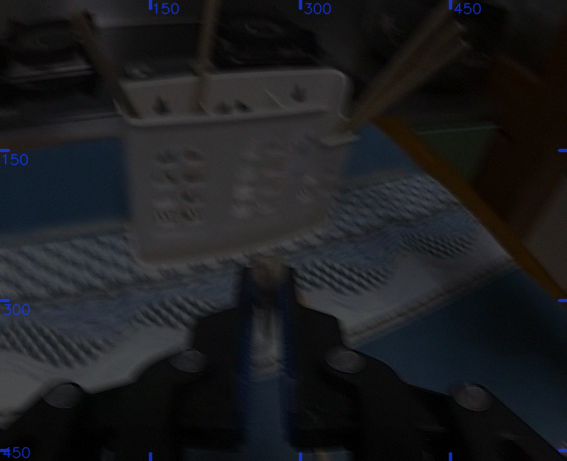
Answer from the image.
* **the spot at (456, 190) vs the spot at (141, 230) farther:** spot at (456, 190)
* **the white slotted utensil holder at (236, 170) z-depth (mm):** 298
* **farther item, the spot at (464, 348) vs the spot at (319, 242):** spot at (319, 242)
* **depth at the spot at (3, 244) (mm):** 317
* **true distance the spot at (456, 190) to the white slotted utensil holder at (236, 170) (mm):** 351
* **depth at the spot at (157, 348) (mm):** 285
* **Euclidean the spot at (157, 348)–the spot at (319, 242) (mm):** 182
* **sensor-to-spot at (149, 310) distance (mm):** 306
